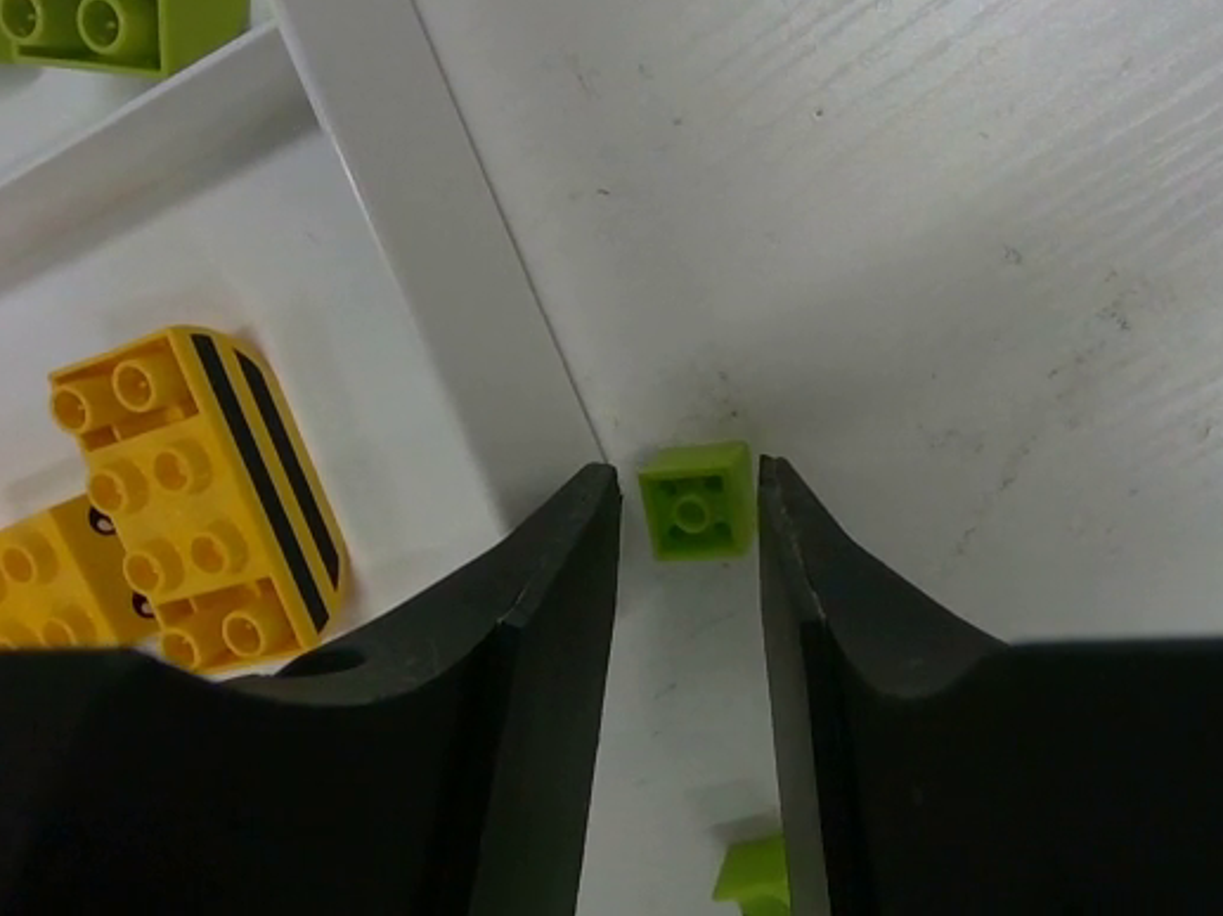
Query: Tell me how wide the yellow lego located at (180, 422) is.
Result: roughly 3.6 centimetres
Query: I'm wondering how far the small square studded green brick located at (696, 488) is from the small lime green lego located at (753, 872).
Result: About 7.9 centimetres apart.
